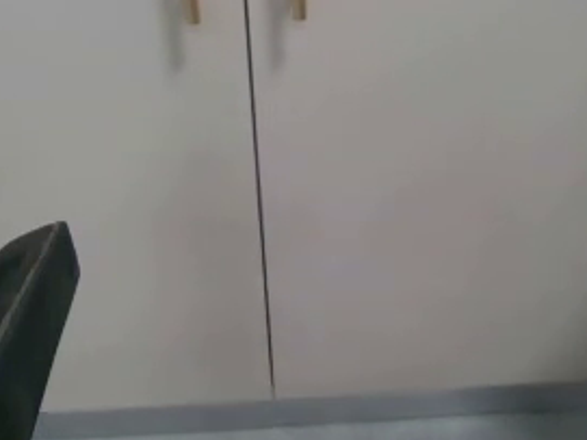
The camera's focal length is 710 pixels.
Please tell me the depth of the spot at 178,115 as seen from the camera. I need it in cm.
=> 63.2
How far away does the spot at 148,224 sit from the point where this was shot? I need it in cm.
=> 69.6
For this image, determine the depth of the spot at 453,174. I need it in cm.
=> 69.1
